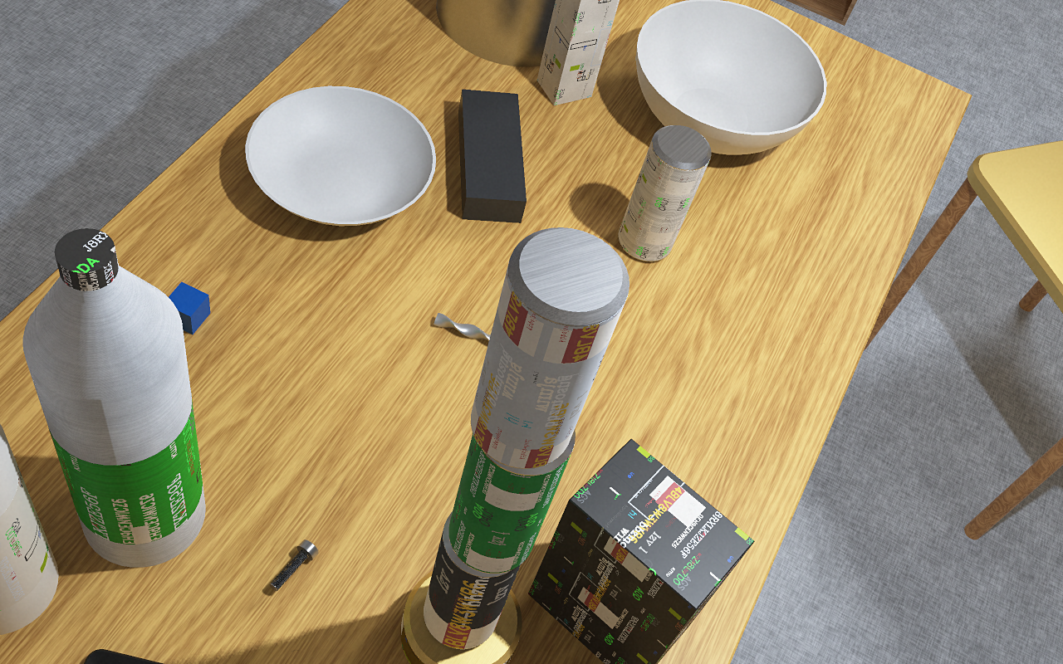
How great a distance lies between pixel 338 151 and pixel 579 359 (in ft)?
2.129

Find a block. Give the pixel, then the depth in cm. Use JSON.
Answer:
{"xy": [491, 157], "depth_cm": 108.0}

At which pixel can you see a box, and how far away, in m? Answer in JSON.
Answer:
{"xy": [635, 559], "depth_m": 0.726}

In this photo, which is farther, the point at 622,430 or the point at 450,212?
the point at 450,212

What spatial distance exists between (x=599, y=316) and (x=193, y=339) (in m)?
0.559

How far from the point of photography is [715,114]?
1209 mm

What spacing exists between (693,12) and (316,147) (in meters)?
0.426

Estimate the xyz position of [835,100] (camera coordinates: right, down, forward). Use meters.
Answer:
(0.336, -0.256, 1.263)

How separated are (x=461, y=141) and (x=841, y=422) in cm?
107.4

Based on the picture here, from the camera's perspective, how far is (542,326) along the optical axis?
48.0 cm

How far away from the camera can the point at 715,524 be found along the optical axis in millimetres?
747

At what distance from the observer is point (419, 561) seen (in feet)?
2.846

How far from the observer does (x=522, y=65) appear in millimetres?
1204

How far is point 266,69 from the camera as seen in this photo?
2.186m

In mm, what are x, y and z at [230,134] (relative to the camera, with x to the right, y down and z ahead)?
(-285, -187, 1082)

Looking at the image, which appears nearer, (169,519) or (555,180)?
(169,519)

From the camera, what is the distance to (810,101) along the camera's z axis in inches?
46.20

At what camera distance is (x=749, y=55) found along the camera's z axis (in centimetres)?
123.0

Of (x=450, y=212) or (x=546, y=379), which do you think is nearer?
(x=546, y=379)
